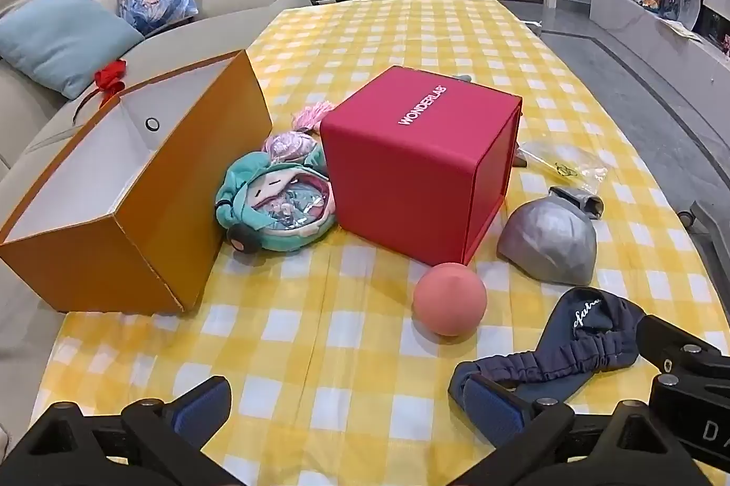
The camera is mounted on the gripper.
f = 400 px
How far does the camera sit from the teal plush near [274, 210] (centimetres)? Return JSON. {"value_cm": 35.6}
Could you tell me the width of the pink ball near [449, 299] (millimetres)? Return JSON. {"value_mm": 53}
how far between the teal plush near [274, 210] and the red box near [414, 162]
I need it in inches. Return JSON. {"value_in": 6.1}
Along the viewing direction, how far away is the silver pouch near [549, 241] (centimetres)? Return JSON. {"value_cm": 28.3}
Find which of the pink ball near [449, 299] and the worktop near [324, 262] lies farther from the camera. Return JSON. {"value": "worktop"}
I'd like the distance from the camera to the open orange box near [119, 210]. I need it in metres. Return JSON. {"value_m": 0.232}
